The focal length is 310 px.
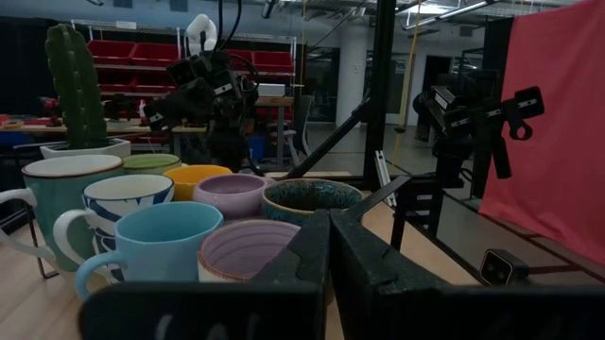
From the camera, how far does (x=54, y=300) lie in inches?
14.23

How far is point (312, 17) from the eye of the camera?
15.880 feet

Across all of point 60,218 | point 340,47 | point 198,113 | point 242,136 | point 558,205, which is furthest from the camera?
point 340,47

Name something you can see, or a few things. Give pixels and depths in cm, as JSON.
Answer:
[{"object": "lilac mug", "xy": [251, 250], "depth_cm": 25.8}]

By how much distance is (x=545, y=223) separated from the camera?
7.693 ft

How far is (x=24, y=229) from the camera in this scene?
0.53 meters

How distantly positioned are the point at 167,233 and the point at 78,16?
536.5 cm

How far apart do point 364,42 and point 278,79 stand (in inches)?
81.35

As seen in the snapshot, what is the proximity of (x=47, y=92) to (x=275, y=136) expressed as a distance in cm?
253.5

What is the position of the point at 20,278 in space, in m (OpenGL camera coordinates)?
(-0.375, -0.139, -0.400)

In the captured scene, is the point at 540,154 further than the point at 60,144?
Yes

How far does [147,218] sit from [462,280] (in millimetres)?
420

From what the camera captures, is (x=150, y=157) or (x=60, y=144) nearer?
(x=150, y=157)

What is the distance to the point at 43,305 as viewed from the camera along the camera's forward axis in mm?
353

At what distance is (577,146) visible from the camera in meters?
2.09

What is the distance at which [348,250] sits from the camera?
7.8 centimetres

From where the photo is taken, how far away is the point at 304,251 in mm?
73

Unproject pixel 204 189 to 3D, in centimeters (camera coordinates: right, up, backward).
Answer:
(-11.2, -1.8, -34.1)
